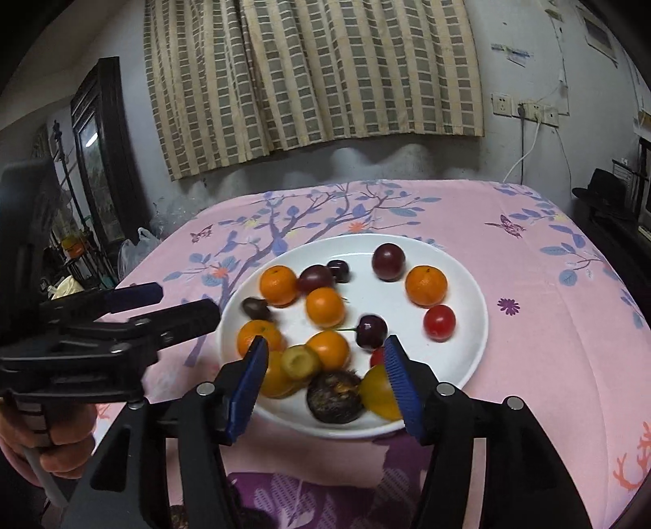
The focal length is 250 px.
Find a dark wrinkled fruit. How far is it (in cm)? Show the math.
Position in the image: (337, 267)
Opposite edges: (333, 259), (347, 282)
Apparent size = √((347 - 333)² + (282 - 259)²) = 27 px
Actual size ≈ 3.0 cm
Depth = focal length · actual size / apparent size = 250 · 3.0 / 27 = 27.8 cm
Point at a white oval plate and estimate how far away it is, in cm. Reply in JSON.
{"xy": [455, 359], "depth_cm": 17.3}
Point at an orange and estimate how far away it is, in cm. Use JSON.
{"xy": [426, 283], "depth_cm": 22.5}
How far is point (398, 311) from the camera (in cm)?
24.4
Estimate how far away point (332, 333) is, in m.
0.19
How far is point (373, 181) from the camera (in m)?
0.54
